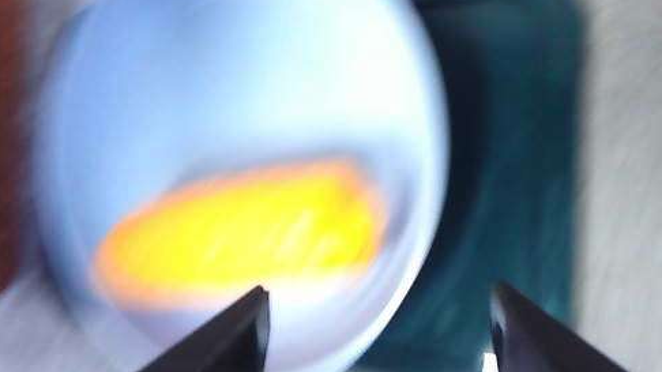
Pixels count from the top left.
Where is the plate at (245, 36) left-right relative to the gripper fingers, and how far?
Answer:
From here, 60 mm to the left.
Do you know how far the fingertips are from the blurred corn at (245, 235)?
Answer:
Something like 109 mm.
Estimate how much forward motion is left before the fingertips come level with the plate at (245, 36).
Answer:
Something like 170 mm.
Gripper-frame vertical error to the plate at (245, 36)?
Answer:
The gripper should go 23 mm up.
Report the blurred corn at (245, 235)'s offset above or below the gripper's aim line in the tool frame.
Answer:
Shift 34 mm down.
